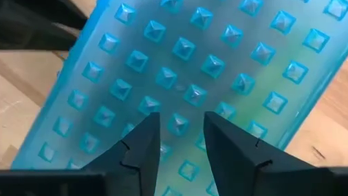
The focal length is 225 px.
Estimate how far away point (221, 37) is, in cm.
10.9
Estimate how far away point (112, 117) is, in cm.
12.0
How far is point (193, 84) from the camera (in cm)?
11.3
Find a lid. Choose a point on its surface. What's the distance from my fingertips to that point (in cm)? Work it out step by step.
Where the fingertips would meet: at (188, 124), depth ≈ 10.9 cm
Lid: at (208, 38), depth ≈ 11.0 cm
Forward = object depth − fingertip depth = 11.0 − 10.9 = 0.1 cm
Right of the fingertips ≈ 1.0 cm
Down from the fingertips ≈ -4.2 cm
Straight-line distance = √(forward² + right² + down²) = √(0.1² + 1.0² + (-4.2)²) = 4.3 cm
